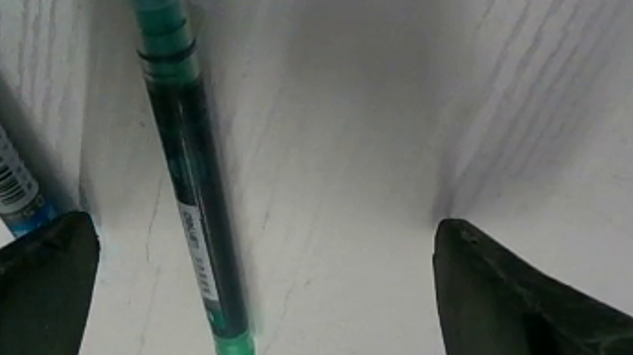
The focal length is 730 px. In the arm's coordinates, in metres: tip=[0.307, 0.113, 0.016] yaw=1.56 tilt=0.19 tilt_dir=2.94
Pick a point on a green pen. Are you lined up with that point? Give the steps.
Green pen: pixel (188, 175)
Spot straight below the gripper: (260, 217)
Offset right in the picture ≈ -0.012 m
Offset up in the picture ≈ 0.019 m
Picture right, in the arm's axes = (cos(yaw), sin(yaw)) = (cos(1.56), sin(1.56)) = (0.011, 1.000)
Picture up, in the arm's axes = (-sin(yaw), cos(yaw)) = (-1.000, 0.011)
Move = offset right · picture right + offset up · picture up = -0.012 · (0.011, 1.000) + 0.019 · (-1.000, 0.011) = (-0.019, -0.012) m
Target = tip + move = (0.307, 0.113) + (-0.019, -0.012) = (0.288, 0.101) m
Length of the move = √((-0.019)² + (-0.012)²) = 0.022 m
Lined up (within 0.02 m)? 0.022 ≥ 0.02, so no
